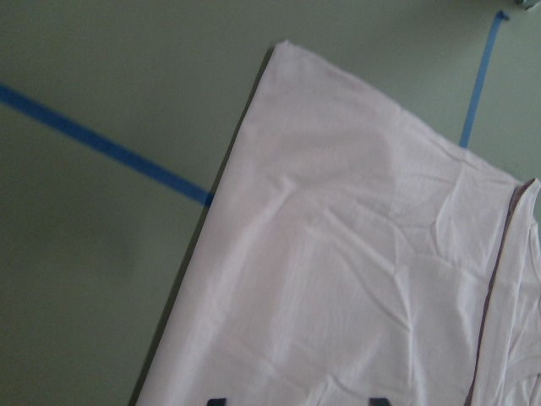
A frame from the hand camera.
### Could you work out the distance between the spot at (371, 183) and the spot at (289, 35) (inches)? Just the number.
5.3

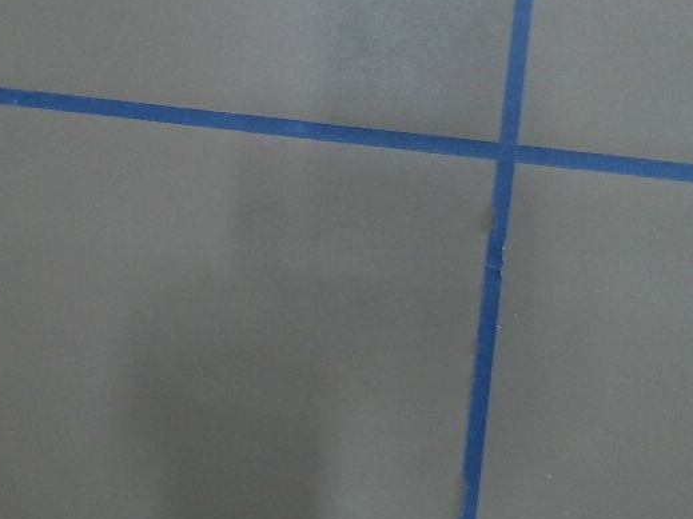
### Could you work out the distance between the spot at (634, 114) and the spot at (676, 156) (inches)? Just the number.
1.3

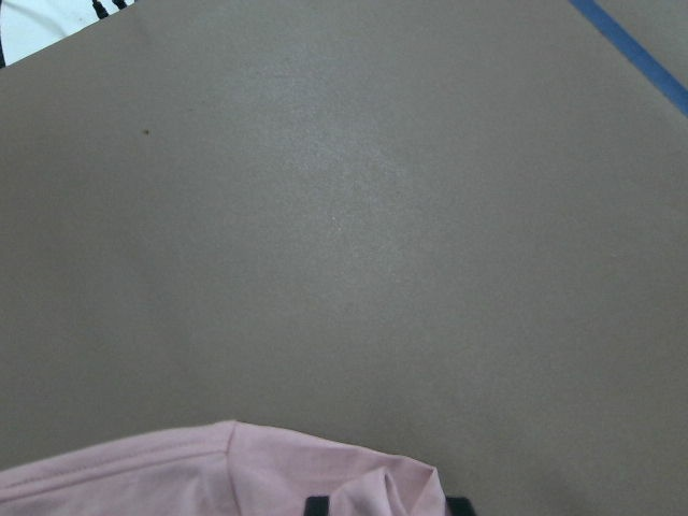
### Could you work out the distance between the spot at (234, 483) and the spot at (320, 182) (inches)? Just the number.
5.0

